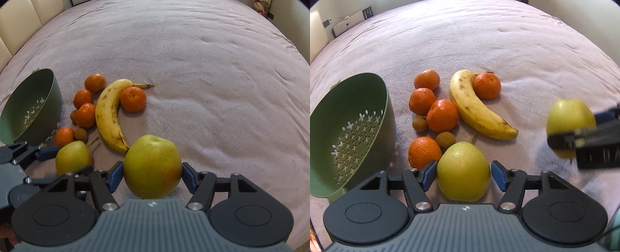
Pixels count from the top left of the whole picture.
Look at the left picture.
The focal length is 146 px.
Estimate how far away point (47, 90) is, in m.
0.29
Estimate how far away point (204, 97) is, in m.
0.26
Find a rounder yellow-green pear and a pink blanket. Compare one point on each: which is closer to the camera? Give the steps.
Rounder yellow-green pear: at (153, 166), depth ≈ 11.2 cm
Pink blanket: at (213, 77), depth ≈ 28.2 cm
Comparison: 11.2 < 28.2
Answer: rounder yellow-green pear
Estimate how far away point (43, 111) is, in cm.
19.3
